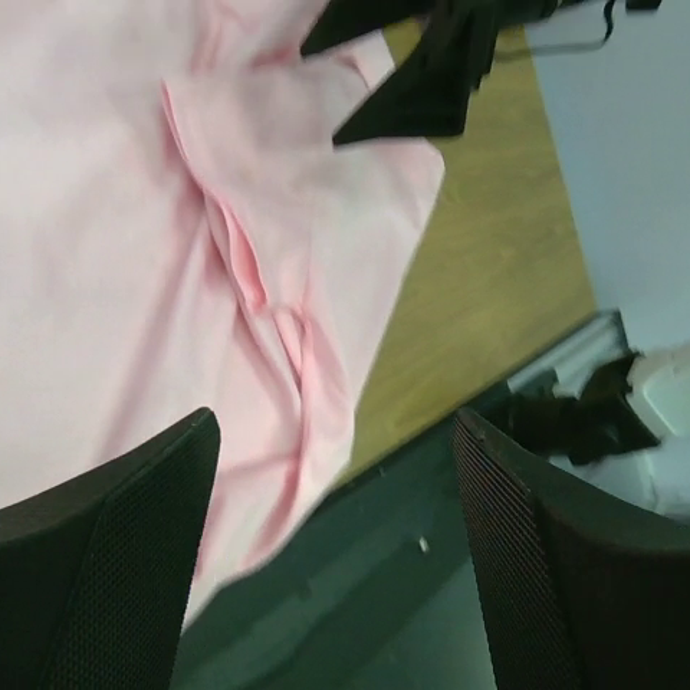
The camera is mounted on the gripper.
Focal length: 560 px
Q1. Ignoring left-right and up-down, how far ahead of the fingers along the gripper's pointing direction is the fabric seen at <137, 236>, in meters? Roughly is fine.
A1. 0.19 meters

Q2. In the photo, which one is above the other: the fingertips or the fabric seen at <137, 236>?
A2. the fabric seen at <137, 236>

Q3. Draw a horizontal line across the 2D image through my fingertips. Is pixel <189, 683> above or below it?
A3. below

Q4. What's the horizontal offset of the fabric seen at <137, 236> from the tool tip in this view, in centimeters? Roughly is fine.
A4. 12 centimeters to the left

